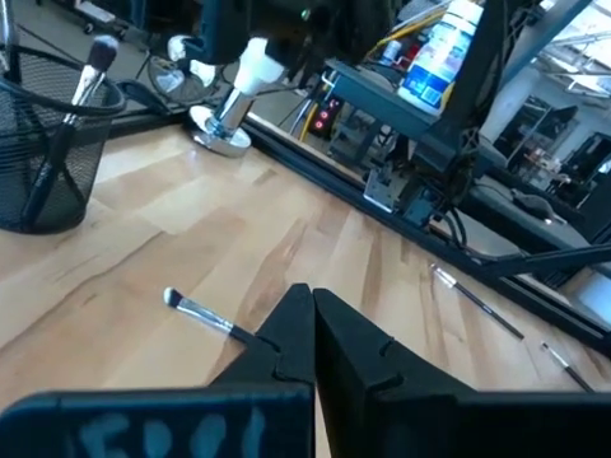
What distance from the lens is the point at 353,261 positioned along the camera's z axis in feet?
1.567

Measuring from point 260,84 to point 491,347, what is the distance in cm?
42.1

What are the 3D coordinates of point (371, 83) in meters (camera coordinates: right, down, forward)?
(0.141, -0.317, 0.909)

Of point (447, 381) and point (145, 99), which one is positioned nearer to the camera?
point (447, 381)

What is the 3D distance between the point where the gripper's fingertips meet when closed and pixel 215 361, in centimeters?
17.2

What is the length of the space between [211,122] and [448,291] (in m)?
0.383

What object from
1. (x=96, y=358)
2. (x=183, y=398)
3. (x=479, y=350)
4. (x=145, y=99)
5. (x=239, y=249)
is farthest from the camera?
(x=145, y=99)

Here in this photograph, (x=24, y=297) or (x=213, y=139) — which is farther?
(x=213, y=139)

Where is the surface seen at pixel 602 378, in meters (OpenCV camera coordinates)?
(0.388, 0.196, 0.560)

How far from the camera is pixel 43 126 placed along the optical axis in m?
0.235

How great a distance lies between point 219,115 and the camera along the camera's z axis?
0.554m

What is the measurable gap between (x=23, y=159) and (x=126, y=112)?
24.2 centimetres

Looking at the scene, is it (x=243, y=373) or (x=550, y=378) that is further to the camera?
(x=550, y=378)

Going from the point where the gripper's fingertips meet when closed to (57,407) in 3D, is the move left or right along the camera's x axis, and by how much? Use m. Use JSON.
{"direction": "left", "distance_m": 0.024}

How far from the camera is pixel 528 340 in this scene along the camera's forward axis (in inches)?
21.33

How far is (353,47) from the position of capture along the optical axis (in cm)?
34.6

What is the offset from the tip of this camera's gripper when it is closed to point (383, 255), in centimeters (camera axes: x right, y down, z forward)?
(9.6, 1.3, 42.6)

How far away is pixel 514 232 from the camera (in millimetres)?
915

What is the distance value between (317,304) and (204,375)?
17.9 cm

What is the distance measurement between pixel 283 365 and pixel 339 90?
3.093 ft

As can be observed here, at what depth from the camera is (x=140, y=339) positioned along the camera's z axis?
9.54 inches

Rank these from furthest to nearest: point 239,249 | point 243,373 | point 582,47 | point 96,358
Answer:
point 582,47
point 239,249
point 96,358
point 243,373

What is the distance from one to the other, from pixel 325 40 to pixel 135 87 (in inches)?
10.71

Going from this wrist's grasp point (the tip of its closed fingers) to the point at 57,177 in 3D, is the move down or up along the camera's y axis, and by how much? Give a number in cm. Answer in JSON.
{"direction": "up", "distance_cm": 5.4}

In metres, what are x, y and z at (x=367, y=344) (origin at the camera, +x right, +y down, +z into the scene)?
(0.011, 0.020, 0.074)

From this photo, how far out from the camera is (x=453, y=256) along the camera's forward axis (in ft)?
2.067

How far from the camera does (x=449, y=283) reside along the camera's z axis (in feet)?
1.864
